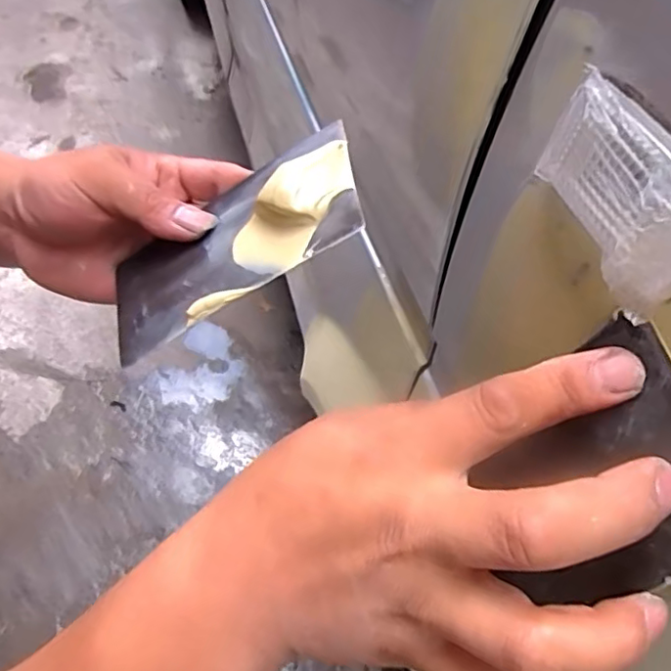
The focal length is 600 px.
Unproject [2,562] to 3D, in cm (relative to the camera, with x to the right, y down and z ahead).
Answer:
(-64.8, 44.3, 117.4)

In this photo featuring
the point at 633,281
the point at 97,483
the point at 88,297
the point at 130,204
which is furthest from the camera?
the point at 97,483

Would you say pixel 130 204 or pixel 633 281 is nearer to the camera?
pixel 633 281

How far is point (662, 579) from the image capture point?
0.581 ft

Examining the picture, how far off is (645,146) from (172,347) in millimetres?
1401

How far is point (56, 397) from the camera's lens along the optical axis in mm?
1416

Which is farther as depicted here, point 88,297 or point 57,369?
point 57,369

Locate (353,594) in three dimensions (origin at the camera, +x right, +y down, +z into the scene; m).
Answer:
(0.006, 0.079, 0.185)

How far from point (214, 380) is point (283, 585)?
4.233 feet

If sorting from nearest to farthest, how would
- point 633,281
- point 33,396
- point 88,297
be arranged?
1. point 633,281
2. point 88,297
3. point 33,396

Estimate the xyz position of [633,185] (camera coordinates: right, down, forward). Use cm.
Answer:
(8.6, -4.3, 17.4)

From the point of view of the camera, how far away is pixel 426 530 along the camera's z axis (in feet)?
0.573

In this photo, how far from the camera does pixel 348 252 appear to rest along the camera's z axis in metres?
0.753

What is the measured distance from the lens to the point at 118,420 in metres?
1.375

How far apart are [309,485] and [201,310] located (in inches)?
4.09

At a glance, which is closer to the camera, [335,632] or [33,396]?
[335,632]

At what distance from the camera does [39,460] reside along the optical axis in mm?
1314

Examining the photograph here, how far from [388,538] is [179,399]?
1294 millimetres

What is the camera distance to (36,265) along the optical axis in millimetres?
311

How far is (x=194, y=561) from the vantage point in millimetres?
200

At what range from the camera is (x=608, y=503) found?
158 millimetres

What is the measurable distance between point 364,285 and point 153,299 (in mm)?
488
